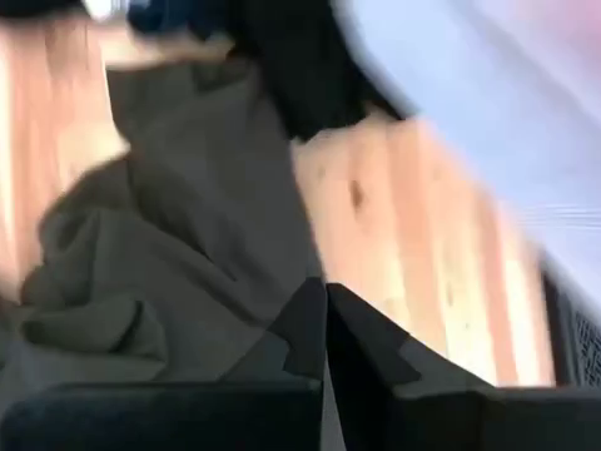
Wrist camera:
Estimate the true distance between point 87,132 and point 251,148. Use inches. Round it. They're about 6in apart.
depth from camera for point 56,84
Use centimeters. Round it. 34cm from the camera.
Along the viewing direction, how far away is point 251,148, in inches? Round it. Depth: 14in.
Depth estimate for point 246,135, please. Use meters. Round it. Looks like 0.35m.
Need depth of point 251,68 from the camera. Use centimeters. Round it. The camera is 36cm from point 251,68.
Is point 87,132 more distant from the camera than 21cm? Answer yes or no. yes
